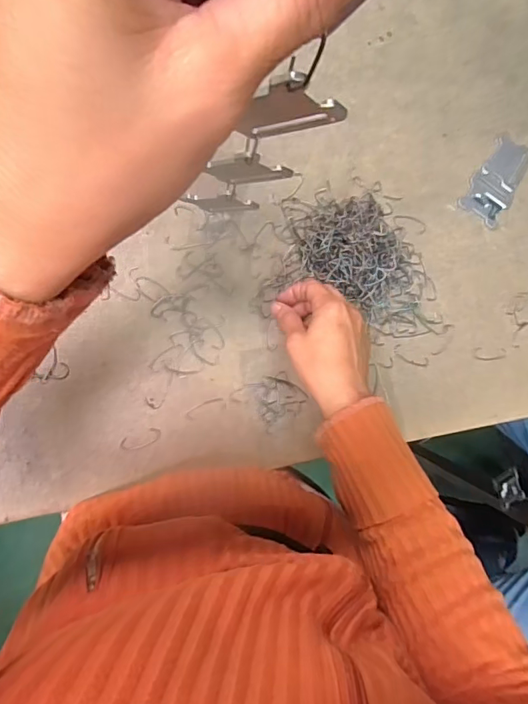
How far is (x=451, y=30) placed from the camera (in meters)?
0.481

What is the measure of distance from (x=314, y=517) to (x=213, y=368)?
0.166 m

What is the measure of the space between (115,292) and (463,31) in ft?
1.434

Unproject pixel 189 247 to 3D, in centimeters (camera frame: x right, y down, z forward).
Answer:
(-7.1, -10.1, 45.7)

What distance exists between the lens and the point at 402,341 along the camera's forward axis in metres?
0.497

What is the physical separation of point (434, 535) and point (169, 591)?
0.187 metres

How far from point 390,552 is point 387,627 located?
0.046 meters

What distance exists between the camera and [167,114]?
9.9cm

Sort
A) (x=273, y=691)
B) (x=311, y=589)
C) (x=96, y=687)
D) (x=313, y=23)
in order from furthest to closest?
(x=311, y=589), (x=273, y=691), (x=96, y=687), (x=313, y=23)

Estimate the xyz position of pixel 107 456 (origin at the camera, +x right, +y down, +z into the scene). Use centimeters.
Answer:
(-14.8, 9.8, 45.6)

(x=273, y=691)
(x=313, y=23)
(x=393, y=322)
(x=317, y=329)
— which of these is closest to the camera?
(x=313, y=23)

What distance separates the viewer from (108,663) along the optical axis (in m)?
0.179

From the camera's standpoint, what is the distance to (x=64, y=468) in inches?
17.70

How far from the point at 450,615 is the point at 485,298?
0.324 m

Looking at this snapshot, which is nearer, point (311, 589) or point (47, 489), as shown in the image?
point (311, 589)

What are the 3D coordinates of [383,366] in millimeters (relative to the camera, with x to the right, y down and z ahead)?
(123, 14, 498)

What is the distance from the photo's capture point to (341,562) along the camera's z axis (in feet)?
0.976

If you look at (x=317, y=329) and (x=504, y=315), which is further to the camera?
(x=504, y=315)

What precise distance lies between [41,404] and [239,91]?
0.407 meters

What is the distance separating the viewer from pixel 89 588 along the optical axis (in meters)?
0.270

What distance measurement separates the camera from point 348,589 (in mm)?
288

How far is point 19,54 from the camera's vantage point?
86 millimetres
